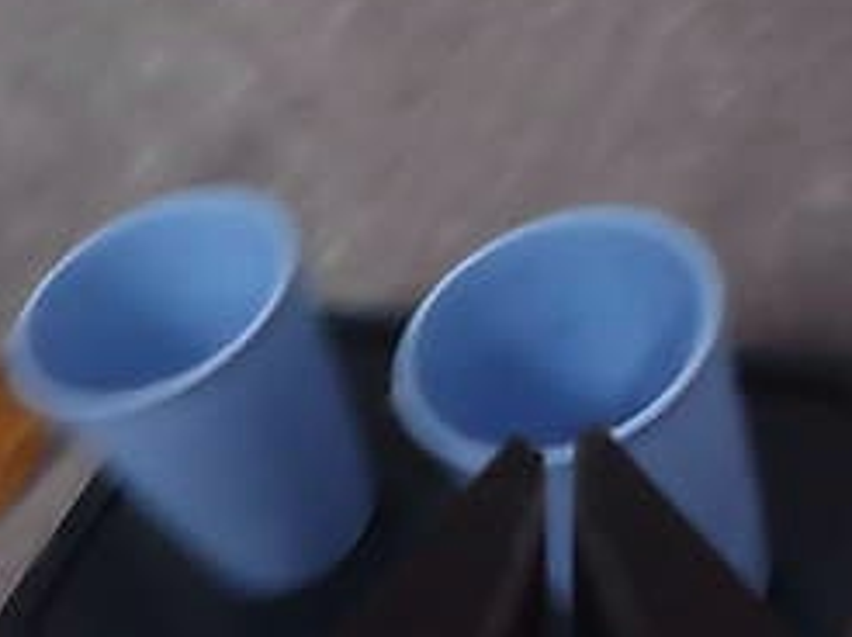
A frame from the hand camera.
Relative to the blue cup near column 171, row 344, is steering to the right a move away from or toward it?

away from

To slide the blue cup away from the centre of the photo, which side of it should I push, left or right?

right

If only the right half of the picture were blacked out, would the dark tray near column 112, row 628 be mostly blacked out too?

no

